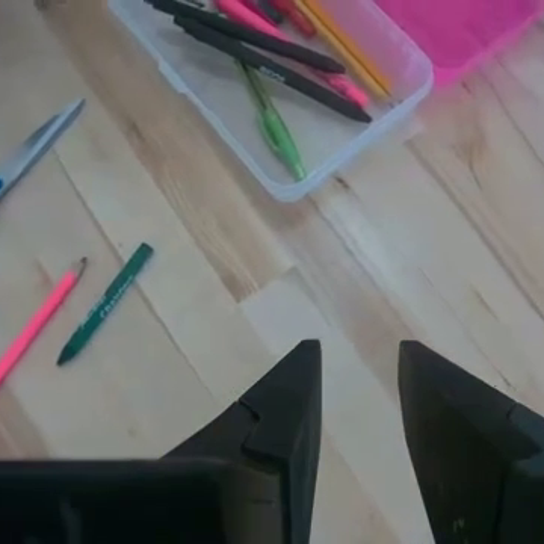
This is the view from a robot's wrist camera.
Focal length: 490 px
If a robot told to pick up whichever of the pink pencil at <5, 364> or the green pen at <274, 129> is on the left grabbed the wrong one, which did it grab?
the green pen

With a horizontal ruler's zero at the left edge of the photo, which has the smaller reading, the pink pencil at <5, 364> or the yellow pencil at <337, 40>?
the pink pencil

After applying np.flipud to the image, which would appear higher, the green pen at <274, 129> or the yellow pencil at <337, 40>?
the green pen

